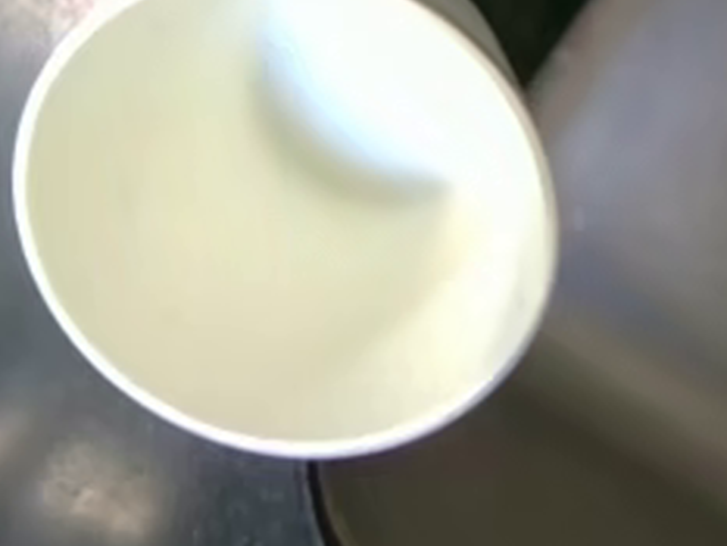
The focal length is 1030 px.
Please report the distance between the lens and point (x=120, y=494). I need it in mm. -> Approx. 291 mm.
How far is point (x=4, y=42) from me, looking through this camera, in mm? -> Approx. 237 mm.
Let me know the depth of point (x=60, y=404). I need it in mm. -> Approx. 279 mm.
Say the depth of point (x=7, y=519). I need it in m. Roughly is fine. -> Approx. 0.30 m.
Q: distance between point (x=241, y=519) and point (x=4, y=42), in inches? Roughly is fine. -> Approx. 5 in.
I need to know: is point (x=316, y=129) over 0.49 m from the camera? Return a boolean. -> False
